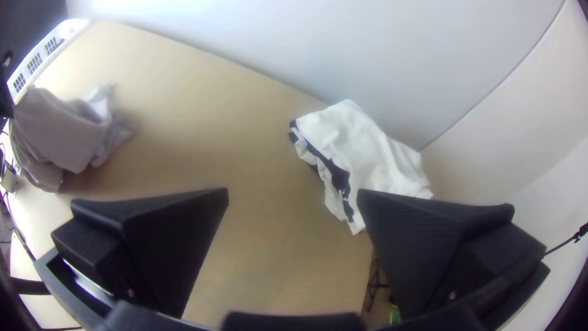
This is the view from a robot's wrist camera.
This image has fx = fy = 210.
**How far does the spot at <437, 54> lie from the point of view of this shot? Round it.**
0.48 meters

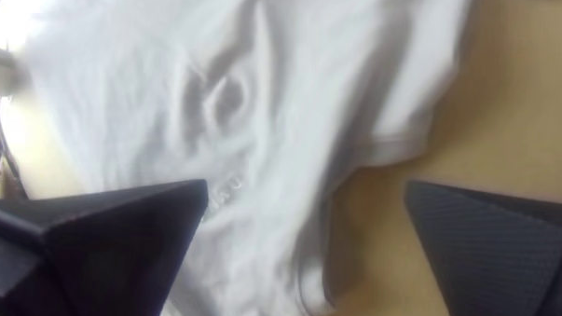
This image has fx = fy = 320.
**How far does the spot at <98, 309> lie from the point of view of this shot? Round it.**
0.06 meters

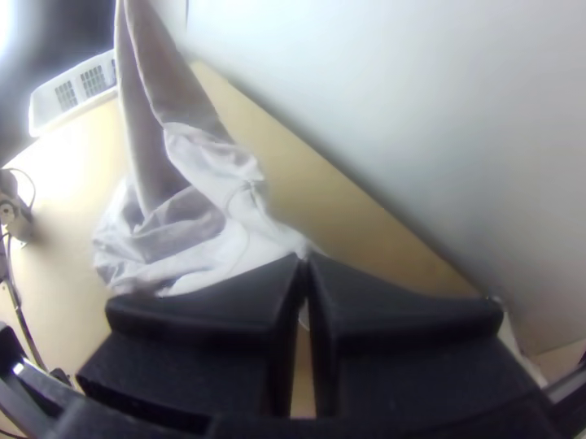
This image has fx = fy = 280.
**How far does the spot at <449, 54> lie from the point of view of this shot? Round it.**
0.37 meters

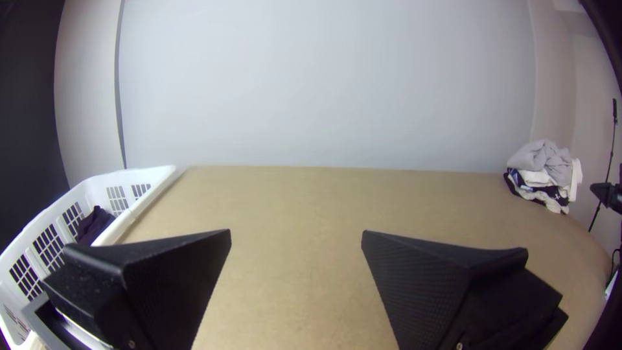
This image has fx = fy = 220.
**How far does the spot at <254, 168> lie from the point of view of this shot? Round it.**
0.55 meters

